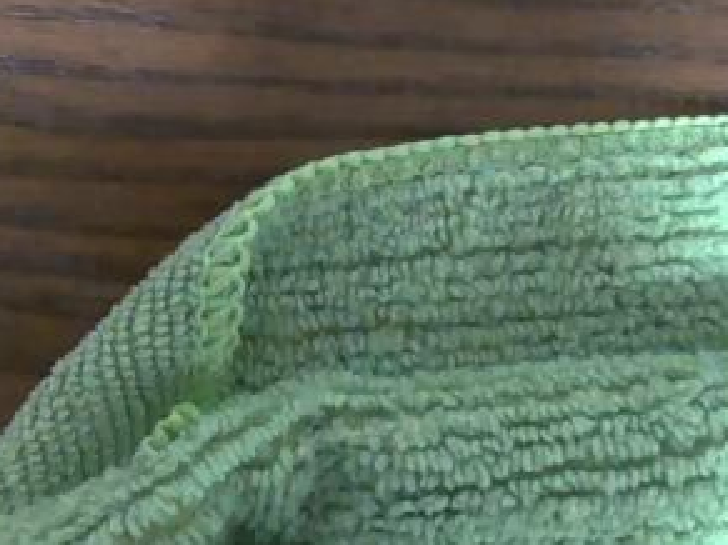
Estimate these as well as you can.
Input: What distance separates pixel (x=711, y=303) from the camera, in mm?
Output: Approx. 101 mm
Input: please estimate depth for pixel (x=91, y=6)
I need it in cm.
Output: Approx. 8.8 cm
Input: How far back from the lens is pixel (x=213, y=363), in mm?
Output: Approx. 85 mm
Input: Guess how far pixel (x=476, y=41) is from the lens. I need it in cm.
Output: Approx. 9.8 cm
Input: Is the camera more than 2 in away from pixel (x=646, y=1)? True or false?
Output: True
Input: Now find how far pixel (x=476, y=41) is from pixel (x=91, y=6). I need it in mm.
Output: Approx. 44 mm
